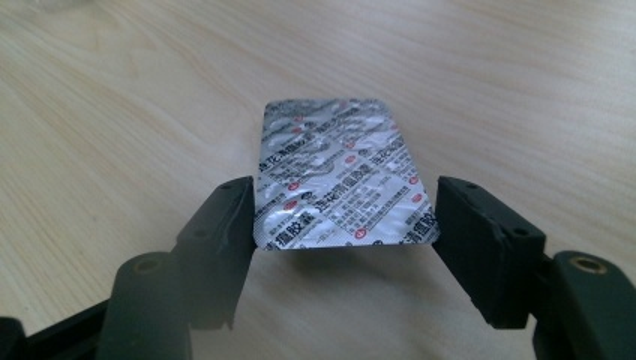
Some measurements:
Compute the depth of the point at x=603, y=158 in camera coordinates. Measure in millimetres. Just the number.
142

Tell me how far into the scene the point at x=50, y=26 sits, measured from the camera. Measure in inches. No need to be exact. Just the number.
8

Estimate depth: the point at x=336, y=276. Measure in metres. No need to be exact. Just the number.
0.12

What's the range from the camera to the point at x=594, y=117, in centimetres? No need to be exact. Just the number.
15

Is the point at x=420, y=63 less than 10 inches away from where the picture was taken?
Yep.

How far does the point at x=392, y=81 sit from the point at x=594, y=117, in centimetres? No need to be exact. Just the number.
10

